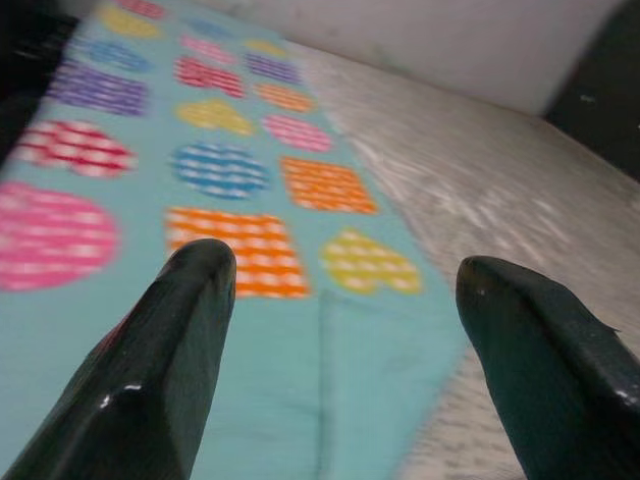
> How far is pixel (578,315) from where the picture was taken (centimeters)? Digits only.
7.0
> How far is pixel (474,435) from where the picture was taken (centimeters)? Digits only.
35.0
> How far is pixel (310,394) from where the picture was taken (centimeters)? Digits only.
32.4
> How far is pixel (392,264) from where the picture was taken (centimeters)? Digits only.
51.8
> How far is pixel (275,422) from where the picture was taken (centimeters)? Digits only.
29.8
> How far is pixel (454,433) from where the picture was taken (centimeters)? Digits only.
34.4
